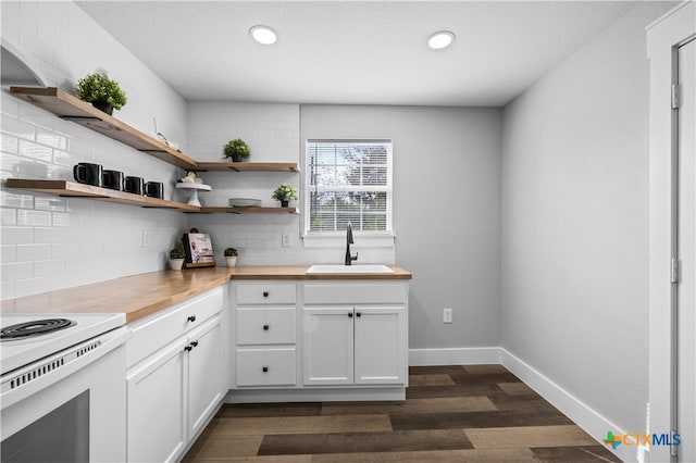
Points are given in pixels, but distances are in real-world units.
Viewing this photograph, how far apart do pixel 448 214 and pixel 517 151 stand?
30.5 inches

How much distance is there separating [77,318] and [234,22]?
1.68m

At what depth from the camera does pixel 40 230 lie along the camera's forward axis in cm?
161

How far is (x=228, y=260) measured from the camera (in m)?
3.01

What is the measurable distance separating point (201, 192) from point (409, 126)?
6.46 ft

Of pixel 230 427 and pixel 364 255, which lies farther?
pixel 364 255

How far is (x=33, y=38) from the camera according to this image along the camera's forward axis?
1575 mm

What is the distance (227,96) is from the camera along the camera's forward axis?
3014 millimetres

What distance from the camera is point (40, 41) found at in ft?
5.31

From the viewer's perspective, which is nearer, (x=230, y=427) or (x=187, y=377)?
(x=187, y=377)

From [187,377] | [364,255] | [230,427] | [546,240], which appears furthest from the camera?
[364,255]

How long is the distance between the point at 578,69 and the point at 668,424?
2.03 m

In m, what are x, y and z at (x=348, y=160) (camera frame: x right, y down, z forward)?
(0.01, -0.66, 3.28)

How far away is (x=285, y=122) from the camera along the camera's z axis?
10.4 feet

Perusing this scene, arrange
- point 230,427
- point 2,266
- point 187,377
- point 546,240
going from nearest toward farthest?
point 2,266, point 187,377, point 230,427, point 546,240

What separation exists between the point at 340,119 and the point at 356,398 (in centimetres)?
232

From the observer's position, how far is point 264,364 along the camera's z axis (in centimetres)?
248

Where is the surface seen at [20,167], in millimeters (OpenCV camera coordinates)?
(-1388, -269, 1500)

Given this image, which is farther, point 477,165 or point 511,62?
point 477,165

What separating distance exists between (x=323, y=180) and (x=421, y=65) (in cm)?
128

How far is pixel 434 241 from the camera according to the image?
3258 millimetres

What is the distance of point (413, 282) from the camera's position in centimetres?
326

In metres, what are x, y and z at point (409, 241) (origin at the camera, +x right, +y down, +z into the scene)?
(0.56, 0.09, 3.25)
